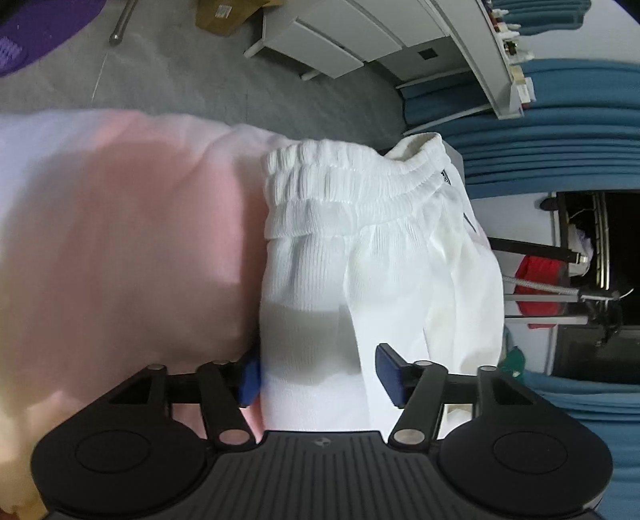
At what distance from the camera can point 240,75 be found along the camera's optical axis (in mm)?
929

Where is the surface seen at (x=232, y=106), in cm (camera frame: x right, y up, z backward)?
(-31.8, 62.6, -92.1)

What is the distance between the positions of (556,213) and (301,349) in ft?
6.383

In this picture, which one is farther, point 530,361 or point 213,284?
point 530,361

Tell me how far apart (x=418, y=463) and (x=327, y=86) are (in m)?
1.568

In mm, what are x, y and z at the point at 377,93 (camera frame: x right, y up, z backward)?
(363, 1158, -1579)

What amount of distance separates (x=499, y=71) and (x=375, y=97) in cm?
83.7

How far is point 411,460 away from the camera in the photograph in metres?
0.053

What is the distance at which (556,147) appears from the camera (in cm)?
121.9

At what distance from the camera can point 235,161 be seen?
169 millimetres

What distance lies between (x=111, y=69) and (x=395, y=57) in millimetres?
1568

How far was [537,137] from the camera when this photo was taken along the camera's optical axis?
1284 mm

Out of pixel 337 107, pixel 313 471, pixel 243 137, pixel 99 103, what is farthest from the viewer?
pixel 337 107

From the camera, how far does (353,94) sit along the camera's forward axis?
55.70 inches

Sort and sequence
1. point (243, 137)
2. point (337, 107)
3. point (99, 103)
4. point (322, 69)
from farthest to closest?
point (337, 107)
point (322, 69)
point (99, 103)
point (243, 137)

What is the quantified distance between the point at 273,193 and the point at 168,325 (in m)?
0.078

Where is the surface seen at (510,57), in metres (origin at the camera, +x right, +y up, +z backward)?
(1.008, 1.167, -0.996)

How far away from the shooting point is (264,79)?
1009 mm

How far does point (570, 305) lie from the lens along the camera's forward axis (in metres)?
1.017

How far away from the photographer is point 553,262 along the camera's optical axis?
1.119 meters

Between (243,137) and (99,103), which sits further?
(99,103)

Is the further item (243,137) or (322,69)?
(322,69)

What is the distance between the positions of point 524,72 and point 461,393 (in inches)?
84.24
